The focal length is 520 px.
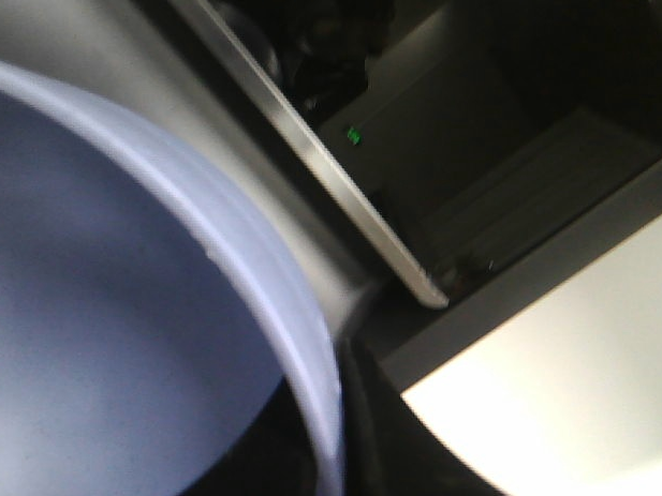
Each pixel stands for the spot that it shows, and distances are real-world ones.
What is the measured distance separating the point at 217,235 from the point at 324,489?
1.62 inches

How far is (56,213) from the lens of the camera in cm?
14.7

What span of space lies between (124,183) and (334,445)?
91 millimetres

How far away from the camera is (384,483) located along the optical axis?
6.5 centimetres

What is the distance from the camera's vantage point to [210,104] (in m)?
0.316

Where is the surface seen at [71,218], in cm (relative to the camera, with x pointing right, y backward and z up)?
(-7.3, -14.8, 0.8)

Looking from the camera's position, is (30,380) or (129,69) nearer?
(30,380)

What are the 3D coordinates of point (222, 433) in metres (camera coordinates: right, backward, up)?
(-0.030, -0.146, -0.051)

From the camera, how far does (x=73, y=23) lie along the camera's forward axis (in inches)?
11.31

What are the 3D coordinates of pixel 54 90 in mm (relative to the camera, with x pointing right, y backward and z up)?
(-43, -81, 24)

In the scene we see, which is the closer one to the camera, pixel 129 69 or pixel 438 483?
pixel 438 483

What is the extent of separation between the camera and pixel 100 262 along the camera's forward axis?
154 mm

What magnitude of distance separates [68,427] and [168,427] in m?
0.033

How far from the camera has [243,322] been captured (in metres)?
0.143

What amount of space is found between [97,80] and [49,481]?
0.733ft

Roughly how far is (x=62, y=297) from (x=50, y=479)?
5.3 cm

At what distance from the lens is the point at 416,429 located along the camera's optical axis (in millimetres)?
79

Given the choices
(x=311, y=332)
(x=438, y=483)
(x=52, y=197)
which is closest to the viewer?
(x=438, y=483)

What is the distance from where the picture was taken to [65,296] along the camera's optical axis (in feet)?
0.517

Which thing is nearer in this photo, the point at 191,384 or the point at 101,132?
the point at 101,132

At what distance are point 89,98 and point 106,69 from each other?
0.233 m

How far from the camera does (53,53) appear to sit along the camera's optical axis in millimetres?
291

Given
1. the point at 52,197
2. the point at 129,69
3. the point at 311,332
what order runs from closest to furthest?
the point at 311,332
the point at 52,197
the point at 129,69
